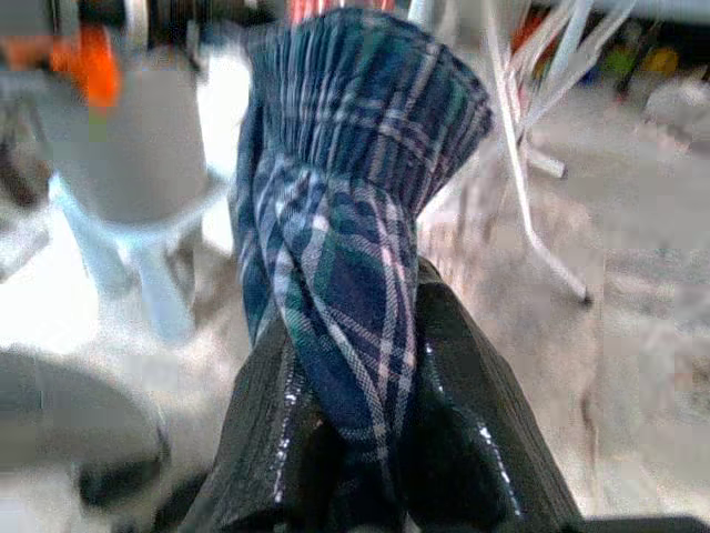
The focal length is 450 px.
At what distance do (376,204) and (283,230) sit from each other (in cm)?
1.6

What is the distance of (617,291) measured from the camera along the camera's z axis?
3.759 feet

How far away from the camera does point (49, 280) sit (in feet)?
3.677

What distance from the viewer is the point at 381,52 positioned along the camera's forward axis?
0.238 ft

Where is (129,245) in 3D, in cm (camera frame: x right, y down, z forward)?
(-40.8, -2.6, 82.4)

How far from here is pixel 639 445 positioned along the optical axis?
88.1 cm

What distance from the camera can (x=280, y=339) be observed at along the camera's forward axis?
0.061 meters

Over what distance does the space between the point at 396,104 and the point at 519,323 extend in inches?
42.61

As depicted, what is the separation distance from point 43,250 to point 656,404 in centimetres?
150.6

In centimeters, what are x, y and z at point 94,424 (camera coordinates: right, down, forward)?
(-22.9, 14.6, 40.0)

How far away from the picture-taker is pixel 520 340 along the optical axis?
1.037 m

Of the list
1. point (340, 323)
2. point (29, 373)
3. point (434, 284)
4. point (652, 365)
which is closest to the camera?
point (340, 323)

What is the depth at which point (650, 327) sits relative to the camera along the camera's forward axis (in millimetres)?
1074

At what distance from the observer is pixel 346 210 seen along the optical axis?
0.070 metres

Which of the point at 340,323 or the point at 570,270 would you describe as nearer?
the point at 340,323

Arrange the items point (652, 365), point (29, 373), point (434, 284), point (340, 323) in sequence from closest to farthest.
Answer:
point (340, 323) < point (434, 284) < point (29, 373) < point (652, 365)

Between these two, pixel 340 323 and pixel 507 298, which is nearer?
pixel 340 323

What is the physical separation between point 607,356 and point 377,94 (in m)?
1.126

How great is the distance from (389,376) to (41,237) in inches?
56.49

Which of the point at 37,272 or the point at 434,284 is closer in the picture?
the point at 434,284

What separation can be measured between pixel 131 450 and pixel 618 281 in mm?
1171

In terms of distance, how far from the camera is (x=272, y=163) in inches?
3.34

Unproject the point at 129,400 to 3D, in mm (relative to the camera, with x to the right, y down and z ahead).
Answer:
(-235, 147, 474)
